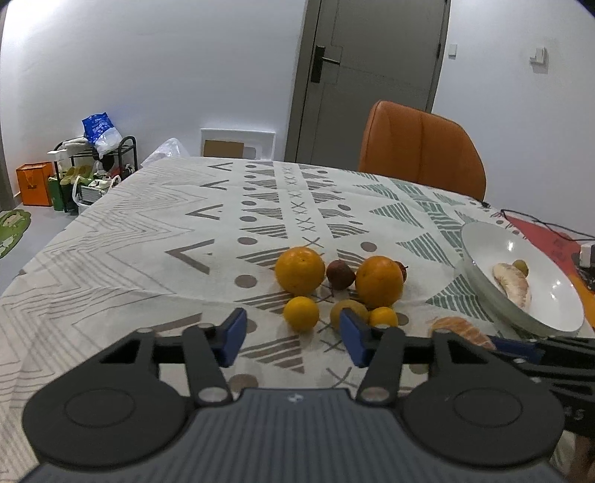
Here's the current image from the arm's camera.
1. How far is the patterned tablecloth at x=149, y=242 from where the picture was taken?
About 247 mm
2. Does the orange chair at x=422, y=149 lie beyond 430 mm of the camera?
Yes
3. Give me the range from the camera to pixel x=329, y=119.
About 1561 mm
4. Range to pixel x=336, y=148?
About 1665 mm
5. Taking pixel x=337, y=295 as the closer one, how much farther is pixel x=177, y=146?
About 1205 mm
